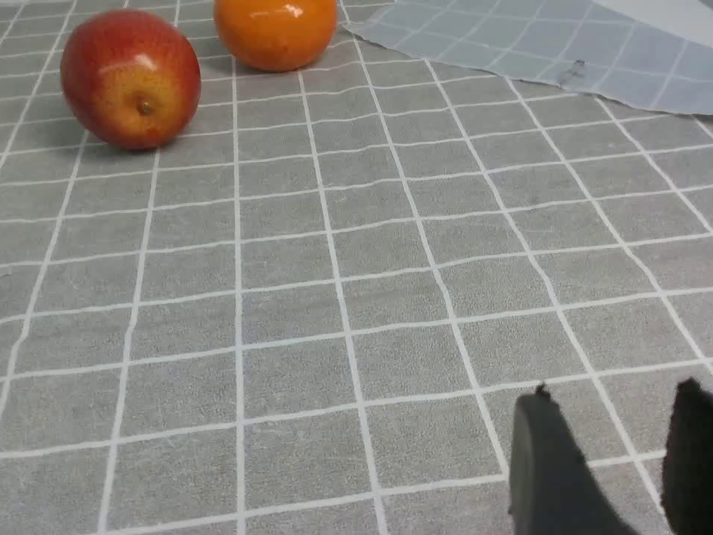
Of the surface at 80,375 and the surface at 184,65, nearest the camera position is the surface at 80,375.
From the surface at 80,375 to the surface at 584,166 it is 0.283 m.
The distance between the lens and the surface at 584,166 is 0.383 m.
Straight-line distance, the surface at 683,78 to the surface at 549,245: 0.208 m.
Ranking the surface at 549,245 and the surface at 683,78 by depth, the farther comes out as the surface at 683,78.
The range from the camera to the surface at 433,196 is 0.369 m.
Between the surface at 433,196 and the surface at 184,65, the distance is 0.166 m.
